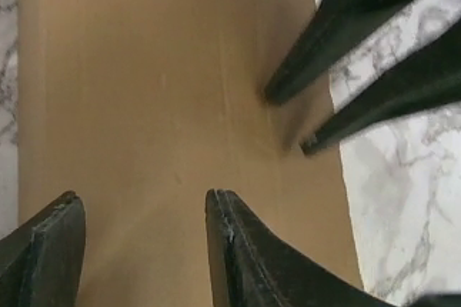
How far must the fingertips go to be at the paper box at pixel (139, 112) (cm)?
4.9
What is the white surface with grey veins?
A marble-patterned surface.
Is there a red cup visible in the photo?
No, there is not.
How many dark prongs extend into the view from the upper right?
Two dark prongs extend from the upper right.
